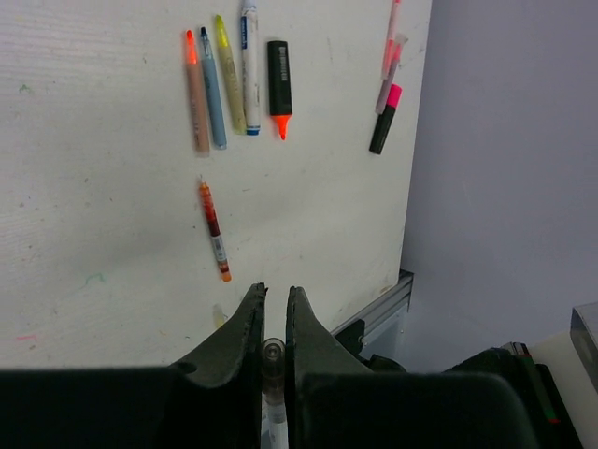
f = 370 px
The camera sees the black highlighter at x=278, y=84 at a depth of 378 mm.
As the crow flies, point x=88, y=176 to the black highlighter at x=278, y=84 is 204 mm.
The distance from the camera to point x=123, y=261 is 314 mm.
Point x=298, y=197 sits 466 mm from the camera.
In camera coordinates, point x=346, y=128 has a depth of 503 mm.
